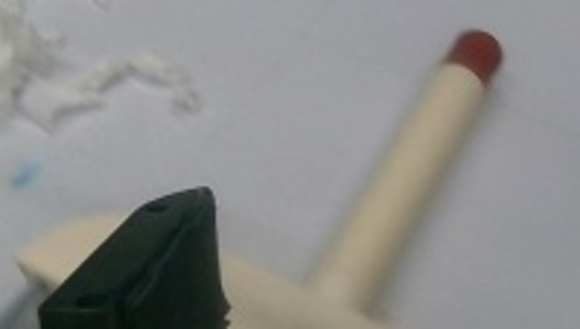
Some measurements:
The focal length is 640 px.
- the spot at pixel (435,327) distance from lens: 7.4 inches.
- nearer item, the spot at pixel (456,62) vs the spot at pixel (526,216): The spot at pixel (526,216).
- closer: the spot at pixel (123,310) or the spot at pixel (30,260): The spot at pixel (123,310).
- camera range to the spot at pixel (528,283): 7.9 inches.
- point-to-point distance the spot at pixel (456,62)–the spot at pixel (528,283): 3.9 inches.
- 3D distance between the spot at pixel (526,216) and the spot at pixel (123,310): 7.1 inches.
